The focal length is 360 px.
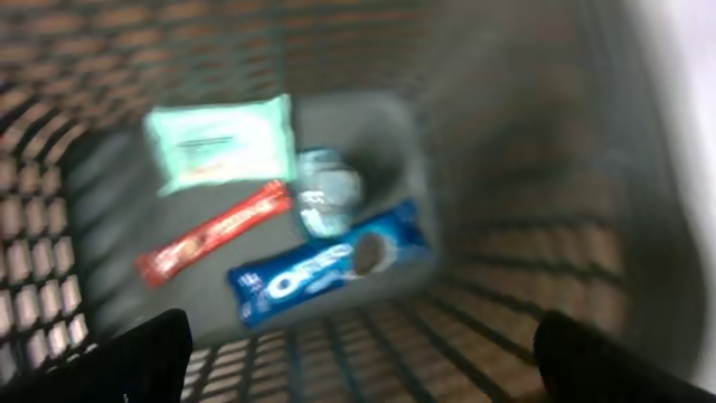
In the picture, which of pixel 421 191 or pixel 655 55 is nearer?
pixel 655 55

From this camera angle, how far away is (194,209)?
367 mm

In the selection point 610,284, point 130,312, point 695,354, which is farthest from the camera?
point 130,312

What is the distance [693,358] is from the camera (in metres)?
0.179

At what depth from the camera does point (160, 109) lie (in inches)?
12.97

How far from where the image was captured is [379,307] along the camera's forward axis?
371 mm

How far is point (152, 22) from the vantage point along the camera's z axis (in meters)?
0.214

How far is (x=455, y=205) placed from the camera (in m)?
0.365

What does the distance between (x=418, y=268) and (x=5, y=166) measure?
0.372 m

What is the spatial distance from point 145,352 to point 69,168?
353 millimetres

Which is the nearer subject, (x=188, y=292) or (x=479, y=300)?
(x=479, y=300)

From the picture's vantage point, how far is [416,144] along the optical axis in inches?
16.07

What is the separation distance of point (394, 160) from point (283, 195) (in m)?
0.128

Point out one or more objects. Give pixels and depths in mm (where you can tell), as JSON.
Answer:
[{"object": "mint-green wipes pack", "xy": [220, 144], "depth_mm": 351}, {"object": "blue Oreo pack", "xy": [330, 263], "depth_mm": 362}, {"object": "clear bottle", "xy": [328, 193]}, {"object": "red bar", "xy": [213, 232], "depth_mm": 361}]

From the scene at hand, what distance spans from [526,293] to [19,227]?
0.393m

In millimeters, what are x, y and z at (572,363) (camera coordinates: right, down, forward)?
(47, 36, 80)

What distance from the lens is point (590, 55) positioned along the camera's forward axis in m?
0.204

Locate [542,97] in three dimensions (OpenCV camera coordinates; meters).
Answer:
(0.119, -0.069, 0.238)
